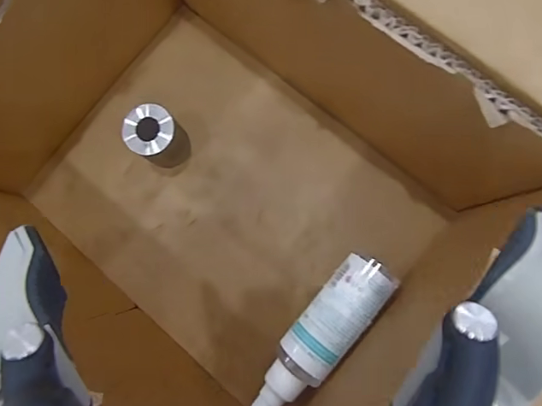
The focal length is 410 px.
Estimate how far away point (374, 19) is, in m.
0.178
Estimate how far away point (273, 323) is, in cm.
31.1
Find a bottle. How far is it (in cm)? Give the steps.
Location: (340, 314)
Edges: (293, 322), (340, 360)
Span in pixels = √((340 − 293)² + (360 − 322)²) = 60 px
True span ≈ 4.1 cm
Distance = focal length × true span / span in pixels = 410 × 4.1 / 60 = 28.0 cm
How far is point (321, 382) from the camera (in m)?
0.279
